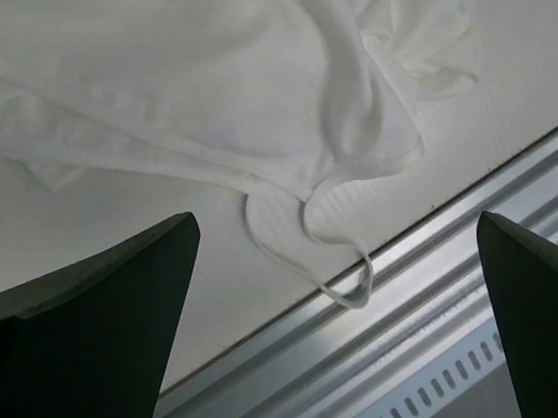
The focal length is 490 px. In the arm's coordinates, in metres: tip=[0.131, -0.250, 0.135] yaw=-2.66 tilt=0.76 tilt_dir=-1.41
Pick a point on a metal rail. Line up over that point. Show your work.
Metal rail: pixel (462, 225)
Spot straight below the gripper: (272, 161)
Error right in the picture ≈ 0.123 m
Error up in the picture ≈ -0.048 m
Picture right, in the arm's axes = (cos(yaw), sin(yaw)) = (cos(-2.66), sin(-2.66)) = (-0.886, -0.463)
Picture up, in the arm's axes = (-sin(yaw), cos(yaw)) = (0.463, -0.886)
Move = error right × picture right + error up × picture up = 0.123 × (-0.886, -0.463) + (-0.048) × (0.463, -0.886) = (-0.131, -0.014) m
Goal = tip + move = (0.131, -0.250) + (-0.131, -0.014) = (0.000, -0.264) m
Length of the move = √((-0.131)² + (-0.014)²) = 0.132 m
Already lined up (within 0.02 m)? 0.132 ≥ 0.02, so no
